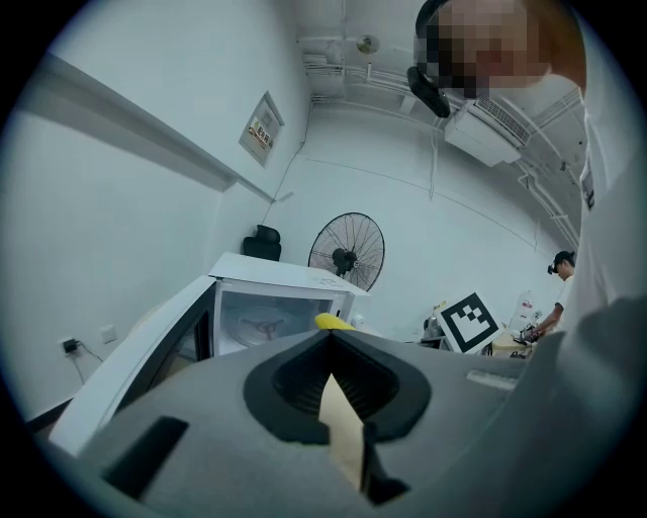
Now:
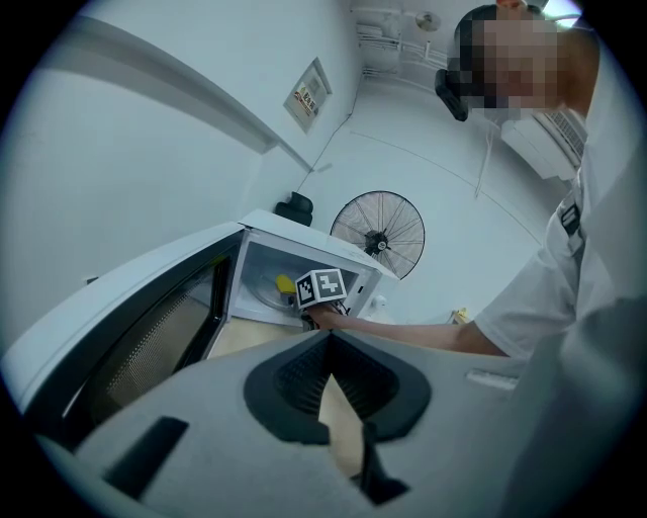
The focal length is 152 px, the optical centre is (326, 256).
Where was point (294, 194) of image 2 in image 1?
[260, 227]
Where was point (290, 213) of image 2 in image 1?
[258, 247]
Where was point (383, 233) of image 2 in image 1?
[352, 251]
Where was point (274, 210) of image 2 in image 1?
[242, 247]
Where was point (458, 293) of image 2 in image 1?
[434, 290]
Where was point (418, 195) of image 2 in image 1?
[377, 209]
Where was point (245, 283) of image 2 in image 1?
[225, 330]
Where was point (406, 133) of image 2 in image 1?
[357, 153]
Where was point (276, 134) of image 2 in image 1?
[234, 170]
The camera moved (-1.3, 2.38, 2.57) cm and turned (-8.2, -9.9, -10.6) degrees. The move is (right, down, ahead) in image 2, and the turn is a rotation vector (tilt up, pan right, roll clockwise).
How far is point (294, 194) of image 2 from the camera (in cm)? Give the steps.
Match in image 1: (260, 227)
Lens distortion: small
Corrected for the turn = (260, 227) rotated by (8.2, 9.9, 10.6) degrees = (295, 197)
Disparity in y = 197 − 194 = 3 px, too small to triangulate
Depth by eye ≈ 142.2 cm
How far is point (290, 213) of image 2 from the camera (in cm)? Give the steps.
Match in image 1: (258, 247)
Lens distortion: small
Corrected for the turn = (258, 247) rotated by (8.2, 9.9, 10.6) degrees = (291, 216)
Disparity in y = 216 − 213 = 3 px, too small to triangulate
Depth by eye ≈ 146.4 cm
